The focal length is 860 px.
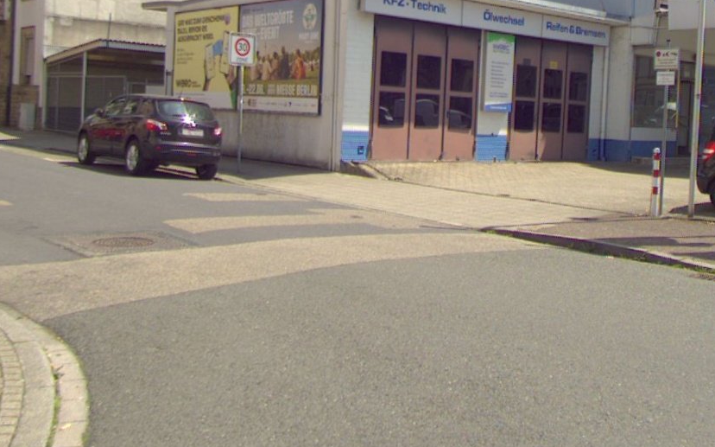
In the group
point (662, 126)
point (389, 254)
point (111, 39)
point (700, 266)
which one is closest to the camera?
point (389, 254)

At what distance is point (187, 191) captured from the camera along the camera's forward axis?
14.0 meters

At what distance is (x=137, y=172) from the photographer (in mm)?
16844

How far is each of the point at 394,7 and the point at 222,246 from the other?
10.9 meters

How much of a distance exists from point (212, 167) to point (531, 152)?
8.89 meters

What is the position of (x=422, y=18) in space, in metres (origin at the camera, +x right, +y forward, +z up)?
(1.53, 19.49, 4.56)

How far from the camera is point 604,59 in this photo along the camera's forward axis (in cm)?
2393

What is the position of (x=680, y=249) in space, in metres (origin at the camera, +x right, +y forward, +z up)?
(3.78, 9.99, -0.28)

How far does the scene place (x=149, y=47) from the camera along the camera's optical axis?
30.2 metres

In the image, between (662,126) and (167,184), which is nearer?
(167,184)

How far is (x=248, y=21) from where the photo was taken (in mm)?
21151

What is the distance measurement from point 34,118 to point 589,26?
71.9 ft

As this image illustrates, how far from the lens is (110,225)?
10.2 m

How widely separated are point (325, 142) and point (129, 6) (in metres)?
19.6

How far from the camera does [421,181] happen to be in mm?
17070

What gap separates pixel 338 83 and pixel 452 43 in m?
3.38

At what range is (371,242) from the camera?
9490 millimetres

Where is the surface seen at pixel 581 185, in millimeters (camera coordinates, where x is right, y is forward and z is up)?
(4470, 16959, 737)

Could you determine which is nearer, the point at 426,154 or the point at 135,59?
the point at 426,154

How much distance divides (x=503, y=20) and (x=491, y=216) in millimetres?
9393

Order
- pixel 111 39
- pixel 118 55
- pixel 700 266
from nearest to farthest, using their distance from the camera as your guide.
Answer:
1. pixel 700 266
2. pixel 118 55
3. pixel 111 39

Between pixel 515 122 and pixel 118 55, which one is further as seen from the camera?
pixel 118 55

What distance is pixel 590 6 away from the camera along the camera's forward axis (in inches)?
871
